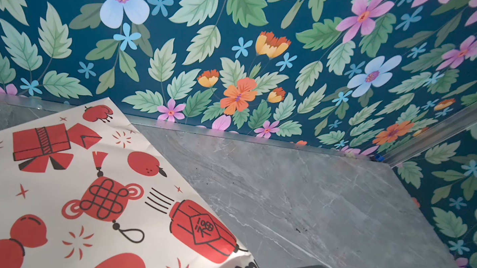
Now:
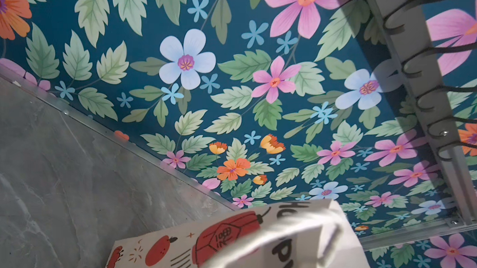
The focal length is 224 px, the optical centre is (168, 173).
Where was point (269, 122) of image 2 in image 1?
[254, 17]
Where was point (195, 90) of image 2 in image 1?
[149, 21]
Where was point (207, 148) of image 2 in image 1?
[197, 84]
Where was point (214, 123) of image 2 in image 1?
[189, 51]
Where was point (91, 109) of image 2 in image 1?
[63, 95]
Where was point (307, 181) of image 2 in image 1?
[339, 72]
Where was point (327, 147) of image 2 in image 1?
[348, 12]
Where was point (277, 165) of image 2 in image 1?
[290, 69]
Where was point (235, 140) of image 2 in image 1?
[223, 59]
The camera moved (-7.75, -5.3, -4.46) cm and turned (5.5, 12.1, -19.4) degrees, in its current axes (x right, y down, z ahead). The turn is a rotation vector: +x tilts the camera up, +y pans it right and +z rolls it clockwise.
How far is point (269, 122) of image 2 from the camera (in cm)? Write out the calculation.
In image 1: (254, 17)
Lens distortion: small, but non-square pixels can throw off triangulation
Depth ≈ 42.9 cm
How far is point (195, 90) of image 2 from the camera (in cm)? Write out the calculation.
In image 1: (149, 21)
Lens distortion: small, but non-square pixels can throw off triangulation
Depth ≈ 38.4 cm
